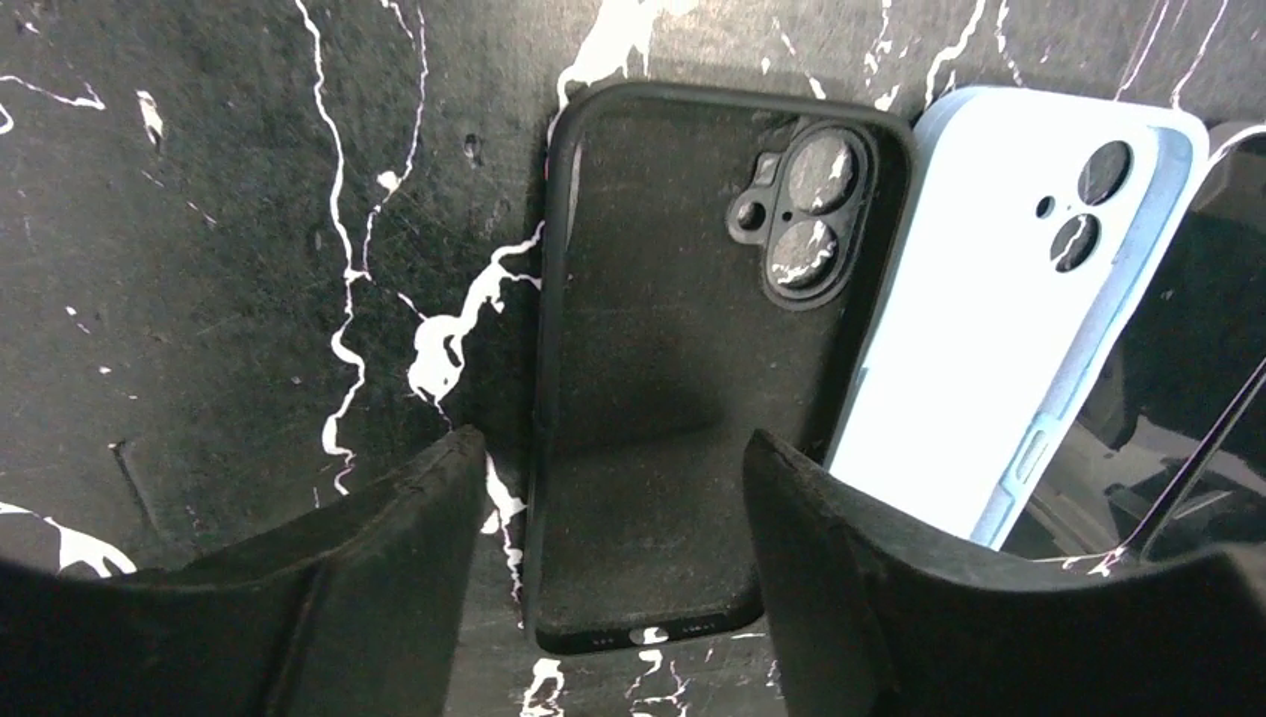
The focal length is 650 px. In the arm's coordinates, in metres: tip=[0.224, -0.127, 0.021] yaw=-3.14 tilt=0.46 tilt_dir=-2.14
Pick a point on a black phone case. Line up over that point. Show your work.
Black phone case: pixel (700, 351)
Spot straight below the gripper: (605, 428)
Gap right in the picture ≈ 0.023 m
Gap up in the picture ≈ 0.018 m
Picture right, in the arm's axes = (cos(yaw), sin(yaw)) = (cos(-3.14), sin(-3.14)) = (-1.000, -0.002)
Picture up, in the arm's axes = (-sin(yaw), cos(yaw)) = (0.002, -1.000)
Move = gap right × picture right + gap up × picture up = 0.023 × (-1.000, -0.002) + 0.018 × (0.002, -1.000) = (-0.023, -0.018) m
Goal = tip + move = (0.224, -0.127) + (-0.023, -0.018) = (0.201, -0.145) m
Distance to move = √((-0.023)² + (-0.018)²) = 0.029 m
Lined up before the move (within 0.02 m)? 0.029 ≥ 0.02, so no
